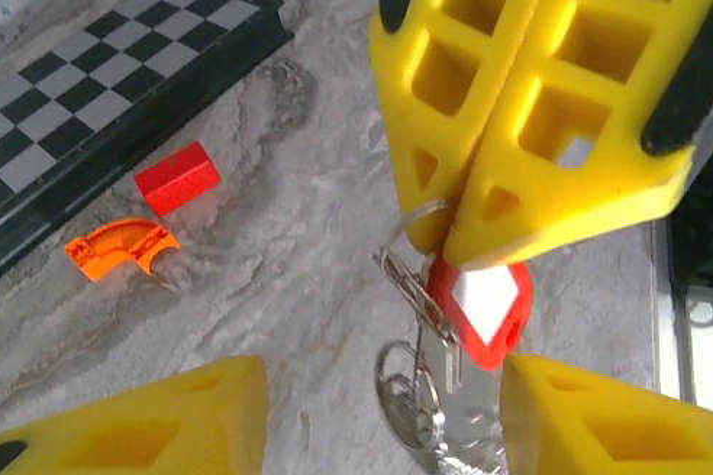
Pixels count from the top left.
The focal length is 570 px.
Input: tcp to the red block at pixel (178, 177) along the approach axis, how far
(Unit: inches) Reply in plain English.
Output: The forward distance from the fingertips along the gripper's pointing direction to the red block at pixel (178, 177) is 13.3 in.
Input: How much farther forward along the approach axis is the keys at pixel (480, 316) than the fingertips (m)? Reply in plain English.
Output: Depth-wise, along the approach, the keys at pixel (480, 316) lies in front of the fingers by 0.017 m.
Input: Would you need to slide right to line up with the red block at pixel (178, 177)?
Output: no
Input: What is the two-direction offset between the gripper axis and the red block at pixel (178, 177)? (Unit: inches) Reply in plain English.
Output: To line the gripper up with the red block at pixel (178, 177) in its own frame, it should move 6.3 in left and 5.0 in down.
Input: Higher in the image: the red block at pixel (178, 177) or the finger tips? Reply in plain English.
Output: The red block at pixel (178, 177) is higher in the image.
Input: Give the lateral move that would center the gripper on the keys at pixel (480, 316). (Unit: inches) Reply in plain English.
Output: The side-to-side move that centers the gripper on the keys at pixel (480, 316) is 0.7 in right.
